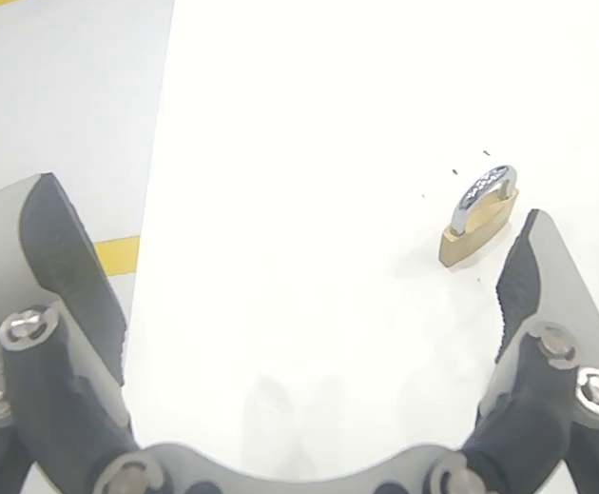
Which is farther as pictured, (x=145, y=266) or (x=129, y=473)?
(x=145, y=266)

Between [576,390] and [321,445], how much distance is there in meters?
0.162

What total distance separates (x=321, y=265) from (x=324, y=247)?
11 millimetres

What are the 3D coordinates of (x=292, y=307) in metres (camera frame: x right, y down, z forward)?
(-0.004, 0.033, 0.255)

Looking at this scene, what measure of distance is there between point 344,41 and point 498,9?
0.380 ft

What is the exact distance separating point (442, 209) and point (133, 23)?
68.11 inches

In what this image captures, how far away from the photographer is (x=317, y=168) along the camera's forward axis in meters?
0.289

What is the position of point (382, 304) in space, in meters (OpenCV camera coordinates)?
(0.044, 0.030, 0.245)

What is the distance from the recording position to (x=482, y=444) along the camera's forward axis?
7.3 cm

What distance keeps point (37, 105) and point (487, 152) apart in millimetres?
1667

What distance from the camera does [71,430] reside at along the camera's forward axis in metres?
0.071

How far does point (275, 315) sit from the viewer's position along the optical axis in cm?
25.6

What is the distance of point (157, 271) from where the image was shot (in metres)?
0.283

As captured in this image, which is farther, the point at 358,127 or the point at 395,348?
the point at 358,127

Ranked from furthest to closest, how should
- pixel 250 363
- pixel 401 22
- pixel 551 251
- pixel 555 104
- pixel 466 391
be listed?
pixel 401 22 → pixel 555 104 → pixel 250 363 → pixel 466 391 → pixel 551 251

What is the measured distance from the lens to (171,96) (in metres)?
0.346

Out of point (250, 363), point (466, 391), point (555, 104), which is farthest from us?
point (555, 104)

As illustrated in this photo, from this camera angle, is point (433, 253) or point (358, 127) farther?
point (358, 127)

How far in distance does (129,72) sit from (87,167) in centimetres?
39.4

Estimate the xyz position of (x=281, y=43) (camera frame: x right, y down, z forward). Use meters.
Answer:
(-0.014, -0.161, 0.346)

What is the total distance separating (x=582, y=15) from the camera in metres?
0.293

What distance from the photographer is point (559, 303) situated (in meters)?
0.098

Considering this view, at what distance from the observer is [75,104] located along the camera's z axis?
57.63 inches
